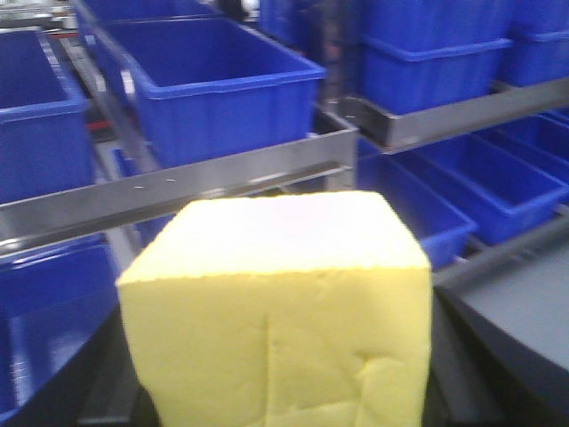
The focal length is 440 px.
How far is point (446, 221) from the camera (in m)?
1.50
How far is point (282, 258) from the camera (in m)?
0.08
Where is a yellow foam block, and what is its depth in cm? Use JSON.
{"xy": [276, 312], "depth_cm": 8.1}
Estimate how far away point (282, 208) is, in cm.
10.7
